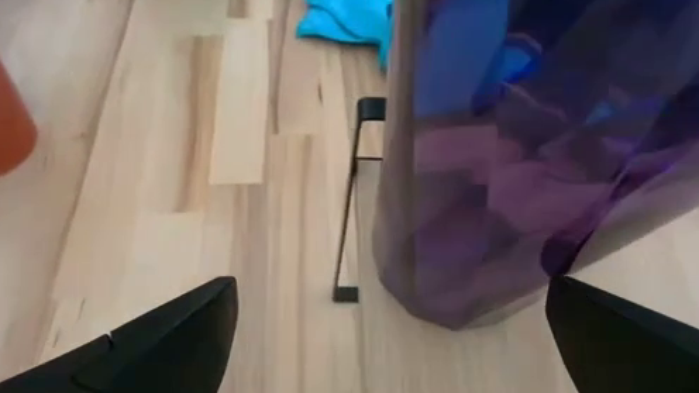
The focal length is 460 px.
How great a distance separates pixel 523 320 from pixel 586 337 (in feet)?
0.252

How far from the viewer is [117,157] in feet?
1.193

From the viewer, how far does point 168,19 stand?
18.11 inches

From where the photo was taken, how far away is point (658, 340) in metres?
0.074

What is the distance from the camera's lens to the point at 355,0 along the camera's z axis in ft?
1.551

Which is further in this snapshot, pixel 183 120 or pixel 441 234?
pixel 183 120

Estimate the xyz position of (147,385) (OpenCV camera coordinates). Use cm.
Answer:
(-3.0, 2.8, 6.7)

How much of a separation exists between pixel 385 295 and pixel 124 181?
0.872 ft

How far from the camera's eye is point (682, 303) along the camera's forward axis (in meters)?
0.175

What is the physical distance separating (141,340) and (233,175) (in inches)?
11.93

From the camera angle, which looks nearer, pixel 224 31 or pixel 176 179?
pixel 176 179

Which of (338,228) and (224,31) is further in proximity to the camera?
(224,31)

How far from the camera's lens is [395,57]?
0.093m

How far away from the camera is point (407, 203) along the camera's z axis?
118 millimetres

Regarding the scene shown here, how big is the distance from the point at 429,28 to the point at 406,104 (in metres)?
0.019

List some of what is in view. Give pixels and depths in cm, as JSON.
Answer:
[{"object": "light wooden shelf", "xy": [509, 389], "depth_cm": 15.1}]

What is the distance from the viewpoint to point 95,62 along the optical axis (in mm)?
418

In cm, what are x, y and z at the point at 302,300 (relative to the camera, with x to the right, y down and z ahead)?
(-3.2, 7.2, 31.4)
